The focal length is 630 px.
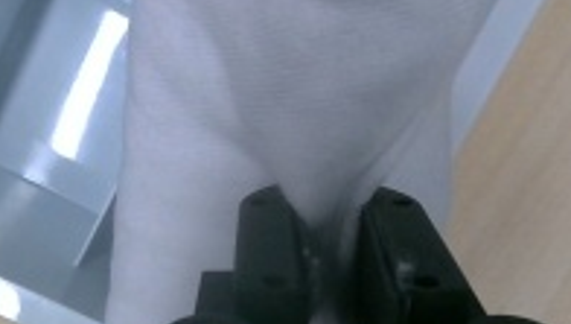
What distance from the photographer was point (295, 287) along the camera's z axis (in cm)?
7.8

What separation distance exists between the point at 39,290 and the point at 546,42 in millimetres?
191

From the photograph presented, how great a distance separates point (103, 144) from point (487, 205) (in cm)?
14.2

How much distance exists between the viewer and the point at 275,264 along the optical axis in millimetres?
83

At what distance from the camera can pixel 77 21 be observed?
0.211 metres

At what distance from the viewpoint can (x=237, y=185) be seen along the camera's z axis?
0.114 meters

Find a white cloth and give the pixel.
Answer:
(289, 80)

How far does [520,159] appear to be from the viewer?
0.238m

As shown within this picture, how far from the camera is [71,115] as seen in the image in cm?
21.4

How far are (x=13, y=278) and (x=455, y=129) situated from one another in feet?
0.356

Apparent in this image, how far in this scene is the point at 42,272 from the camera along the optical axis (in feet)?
0.505

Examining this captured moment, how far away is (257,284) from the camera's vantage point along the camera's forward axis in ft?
0.257

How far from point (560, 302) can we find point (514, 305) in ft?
0.062

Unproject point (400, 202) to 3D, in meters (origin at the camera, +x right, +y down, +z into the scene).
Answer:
(0.018, 0.007, 0.102)

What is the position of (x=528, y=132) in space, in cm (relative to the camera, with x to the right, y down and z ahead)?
(9.0, -1.0, 23.8)
